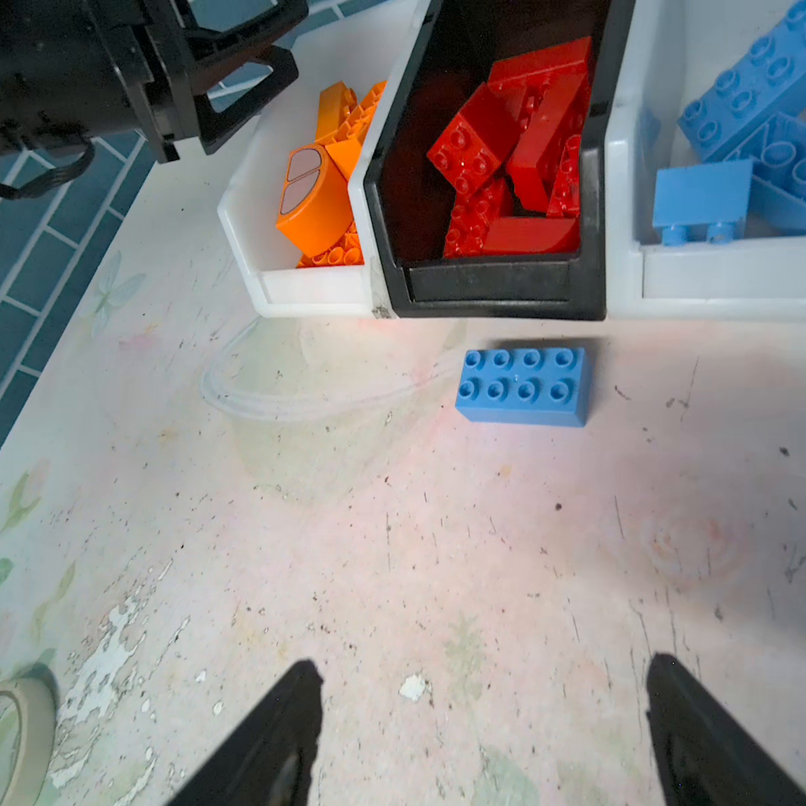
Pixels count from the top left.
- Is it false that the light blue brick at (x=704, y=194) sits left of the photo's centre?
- Yes.
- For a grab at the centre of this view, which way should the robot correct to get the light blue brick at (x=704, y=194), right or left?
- Right.
